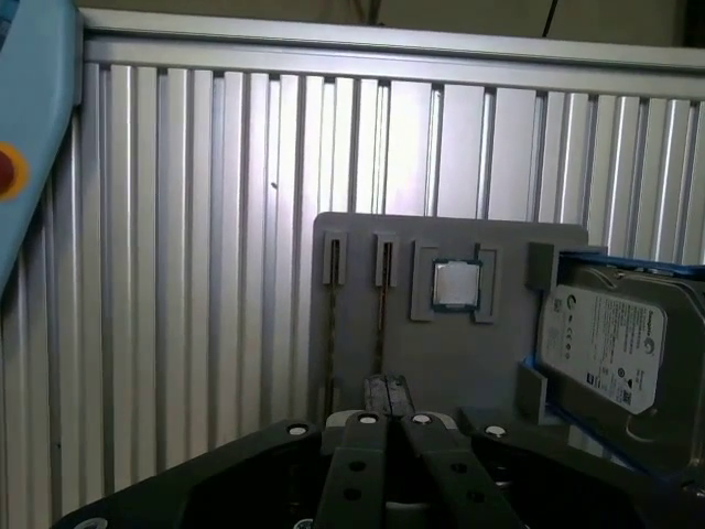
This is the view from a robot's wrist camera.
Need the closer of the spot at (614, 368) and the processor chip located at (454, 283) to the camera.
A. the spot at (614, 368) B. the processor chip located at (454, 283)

A

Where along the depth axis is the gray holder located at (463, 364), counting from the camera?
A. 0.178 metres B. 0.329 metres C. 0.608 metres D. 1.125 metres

B

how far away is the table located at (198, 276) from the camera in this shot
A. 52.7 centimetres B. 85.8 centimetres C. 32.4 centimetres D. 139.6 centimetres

C

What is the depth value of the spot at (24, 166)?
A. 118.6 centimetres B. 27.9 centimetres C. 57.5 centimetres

B

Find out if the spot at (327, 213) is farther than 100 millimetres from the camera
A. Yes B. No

A

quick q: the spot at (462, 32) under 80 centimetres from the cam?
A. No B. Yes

B

